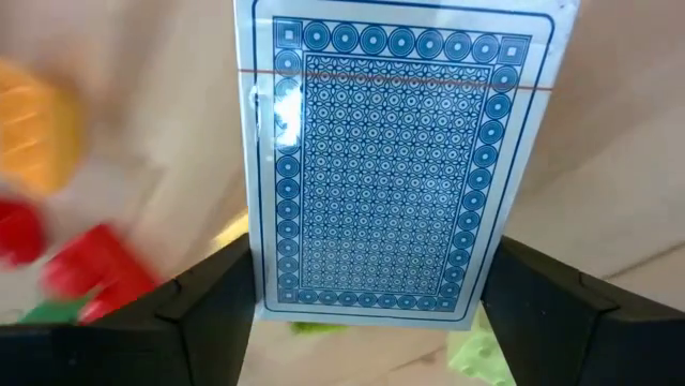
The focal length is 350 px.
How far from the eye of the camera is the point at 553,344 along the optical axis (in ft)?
0.232

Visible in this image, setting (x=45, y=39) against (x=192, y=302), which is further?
(x=45, y=39)

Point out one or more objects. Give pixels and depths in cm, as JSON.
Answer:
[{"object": "blue patterned tile", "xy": [385, 161], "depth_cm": 7.8}]

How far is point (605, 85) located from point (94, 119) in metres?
0.225

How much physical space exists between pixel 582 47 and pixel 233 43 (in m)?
0.125

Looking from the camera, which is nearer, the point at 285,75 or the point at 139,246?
the point at 285,75

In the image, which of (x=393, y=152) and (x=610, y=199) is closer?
(x=393, y=152)

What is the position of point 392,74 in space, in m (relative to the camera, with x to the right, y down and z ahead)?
(0.010, -0.024, 0.070)

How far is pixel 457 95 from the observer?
0.072 metres

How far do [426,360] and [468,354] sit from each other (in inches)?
1.78

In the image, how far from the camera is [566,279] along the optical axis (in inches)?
2.84

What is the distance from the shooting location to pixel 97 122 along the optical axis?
7.12 inches

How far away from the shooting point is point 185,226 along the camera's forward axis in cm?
20.3

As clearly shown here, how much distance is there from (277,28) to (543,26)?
50 mm

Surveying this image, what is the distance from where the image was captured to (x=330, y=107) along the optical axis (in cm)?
7.3

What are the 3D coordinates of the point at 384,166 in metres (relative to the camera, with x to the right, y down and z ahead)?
(0.010, -0.006, 0.079)

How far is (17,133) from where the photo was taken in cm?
16.7

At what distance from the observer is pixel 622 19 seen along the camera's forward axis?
105mm
